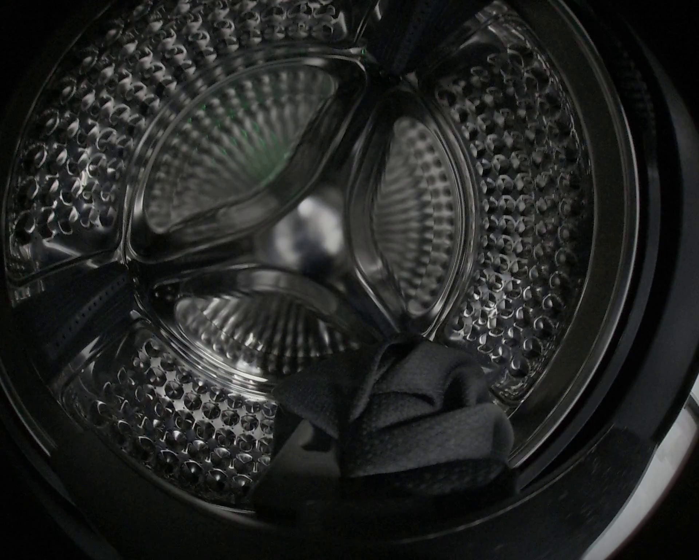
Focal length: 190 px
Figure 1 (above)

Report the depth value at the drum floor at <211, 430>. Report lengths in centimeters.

15.6

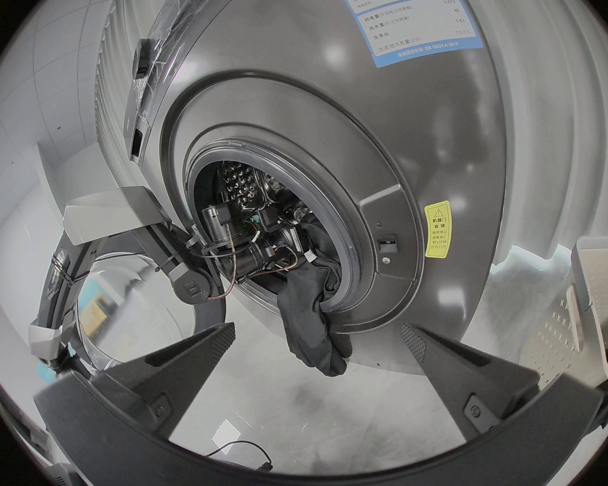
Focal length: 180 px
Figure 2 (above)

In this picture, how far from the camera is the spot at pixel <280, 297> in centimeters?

35.9

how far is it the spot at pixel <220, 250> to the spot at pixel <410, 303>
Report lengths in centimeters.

26.8

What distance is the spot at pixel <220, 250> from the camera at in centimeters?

25.2

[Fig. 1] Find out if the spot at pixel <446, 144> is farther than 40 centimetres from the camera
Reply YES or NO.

NO

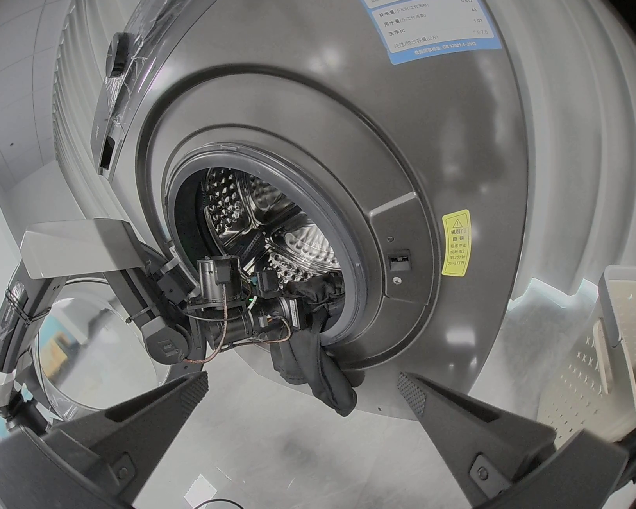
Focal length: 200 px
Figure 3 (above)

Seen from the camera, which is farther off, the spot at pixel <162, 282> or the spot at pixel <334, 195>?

spot at pixel <162, 282>

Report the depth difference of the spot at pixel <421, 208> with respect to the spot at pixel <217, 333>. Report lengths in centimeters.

-9.2

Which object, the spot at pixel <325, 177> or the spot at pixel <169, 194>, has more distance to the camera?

spot at pixel <169, 194>

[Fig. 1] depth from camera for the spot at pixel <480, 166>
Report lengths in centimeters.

20.2

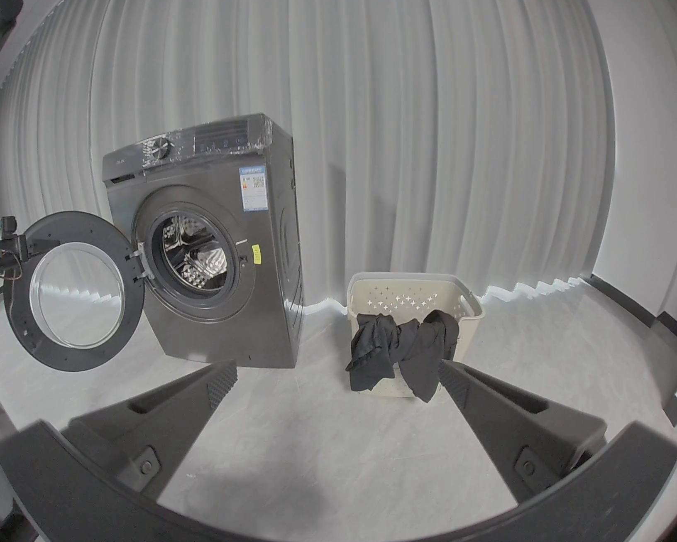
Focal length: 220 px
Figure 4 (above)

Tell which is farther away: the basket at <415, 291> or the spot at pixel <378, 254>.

spot at pixel <378, 254>

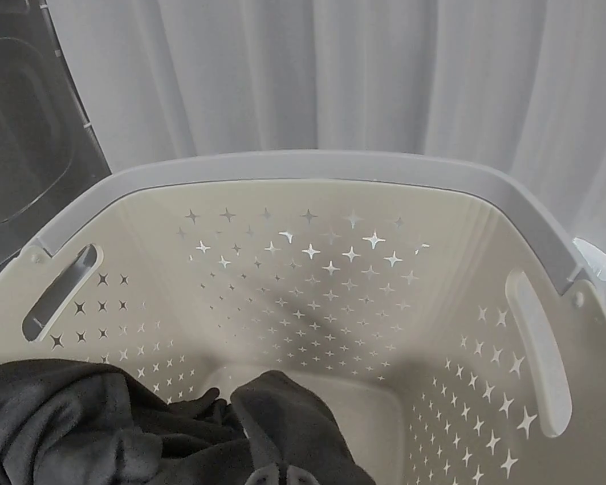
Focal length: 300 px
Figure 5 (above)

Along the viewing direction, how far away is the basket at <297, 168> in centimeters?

25.7

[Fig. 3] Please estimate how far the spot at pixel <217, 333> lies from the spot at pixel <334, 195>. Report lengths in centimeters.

21.3

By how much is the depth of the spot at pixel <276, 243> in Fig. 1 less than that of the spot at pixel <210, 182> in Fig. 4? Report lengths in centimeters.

28.9

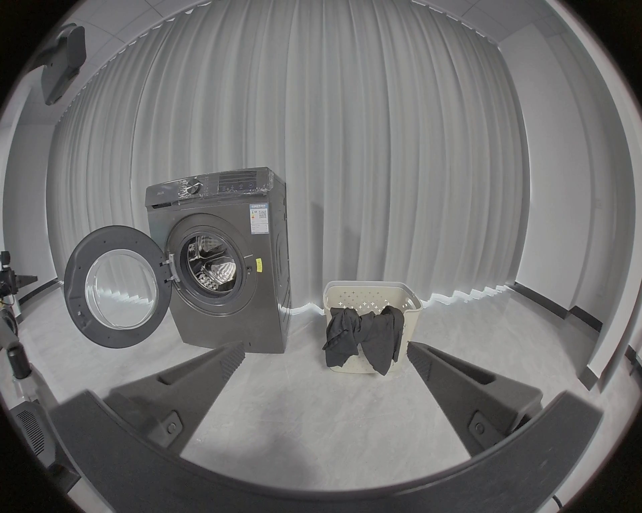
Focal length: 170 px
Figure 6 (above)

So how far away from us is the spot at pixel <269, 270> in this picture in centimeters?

65.6

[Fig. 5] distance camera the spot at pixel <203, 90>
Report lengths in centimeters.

49.3

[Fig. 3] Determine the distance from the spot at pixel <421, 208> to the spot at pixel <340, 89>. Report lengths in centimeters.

9.4

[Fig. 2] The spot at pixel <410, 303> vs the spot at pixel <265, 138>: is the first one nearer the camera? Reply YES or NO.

NO

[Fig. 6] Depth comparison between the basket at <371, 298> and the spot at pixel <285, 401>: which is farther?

basket at <371, 298>

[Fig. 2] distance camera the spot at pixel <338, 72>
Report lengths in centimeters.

8.1

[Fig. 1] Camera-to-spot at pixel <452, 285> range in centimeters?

29.3

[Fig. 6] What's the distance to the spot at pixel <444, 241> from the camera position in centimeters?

107.5

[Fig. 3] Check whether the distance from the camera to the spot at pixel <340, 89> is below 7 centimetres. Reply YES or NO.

NO

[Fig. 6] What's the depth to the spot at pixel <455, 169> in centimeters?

93.2

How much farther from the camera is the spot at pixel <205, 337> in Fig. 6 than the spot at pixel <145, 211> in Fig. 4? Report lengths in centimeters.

23.9

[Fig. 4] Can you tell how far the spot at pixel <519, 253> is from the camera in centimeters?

103.5

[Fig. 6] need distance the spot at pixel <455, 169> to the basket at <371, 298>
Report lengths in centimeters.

106.2

